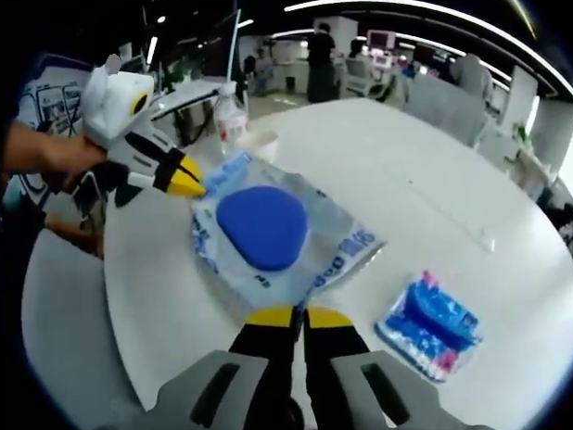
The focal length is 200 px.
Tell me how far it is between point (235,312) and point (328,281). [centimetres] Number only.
13.9
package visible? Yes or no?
Yes.
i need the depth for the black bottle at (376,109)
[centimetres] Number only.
No black bottle in this image.
